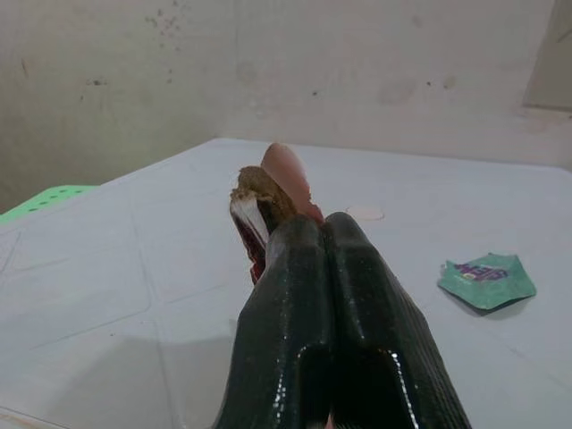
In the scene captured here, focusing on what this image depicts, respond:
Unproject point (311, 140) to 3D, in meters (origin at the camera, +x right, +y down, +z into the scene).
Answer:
(0.060, -0.166, 0.868)

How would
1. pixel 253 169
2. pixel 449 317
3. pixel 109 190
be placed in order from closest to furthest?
pixel 253 169 < pixel 449 317 < pixel 109 190

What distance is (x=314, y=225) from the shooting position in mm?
91

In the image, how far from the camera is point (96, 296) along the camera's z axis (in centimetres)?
28.0

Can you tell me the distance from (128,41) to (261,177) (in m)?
0.908

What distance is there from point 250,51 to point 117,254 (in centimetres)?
64.4

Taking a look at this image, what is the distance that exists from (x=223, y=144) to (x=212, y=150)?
5.6 centimetres

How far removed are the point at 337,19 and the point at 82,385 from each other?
0.831m

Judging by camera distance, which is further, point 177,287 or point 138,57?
point 138,57

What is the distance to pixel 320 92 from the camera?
842 millimetres

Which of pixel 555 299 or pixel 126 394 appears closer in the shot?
pixel 126 394

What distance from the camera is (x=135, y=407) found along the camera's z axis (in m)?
0.194

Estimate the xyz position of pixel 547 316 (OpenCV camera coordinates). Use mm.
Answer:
(204, 83, 282)

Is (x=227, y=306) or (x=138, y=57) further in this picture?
(x=138, y=57)

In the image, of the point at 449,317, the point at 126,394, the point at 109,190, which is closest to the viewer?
the point at 126,394

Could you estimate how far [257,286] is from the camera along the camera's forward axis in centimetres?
7.0

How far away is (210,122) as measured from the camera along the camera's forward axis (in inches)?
34.80

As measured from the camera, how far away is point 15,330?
0.796ft

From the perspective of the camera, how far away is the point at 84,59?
88.7 cm

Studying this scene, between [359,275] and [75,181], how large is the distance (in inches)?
44.43

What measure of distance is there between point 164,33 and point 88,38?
19.6 centimetres

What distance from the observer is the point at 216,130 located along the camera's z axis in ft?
2.908

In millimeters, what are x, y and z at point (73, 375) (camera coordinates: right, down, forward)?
(-125, 97, 211)
